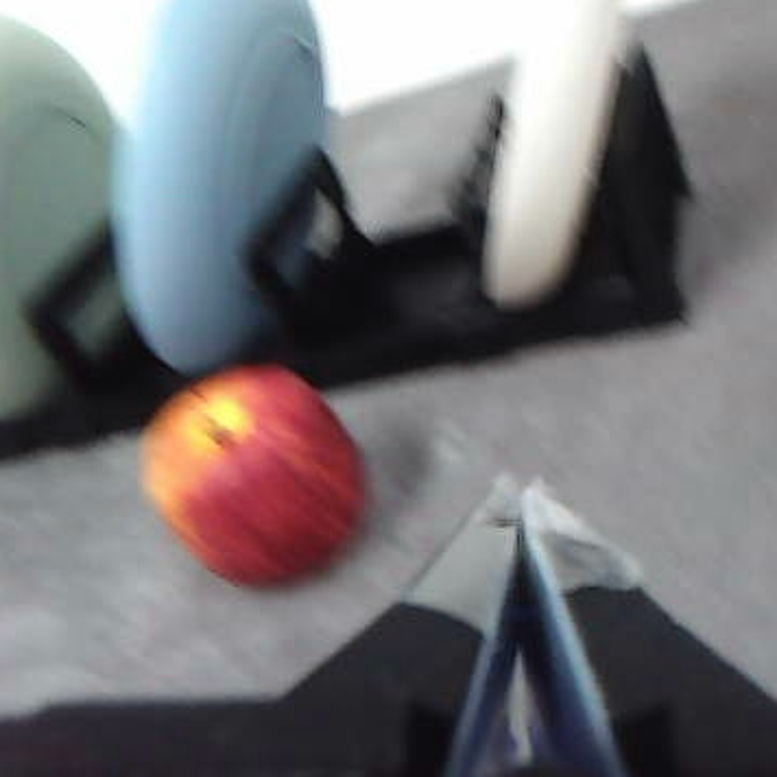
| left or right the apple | left |
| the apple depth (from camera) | 33.0 cm |
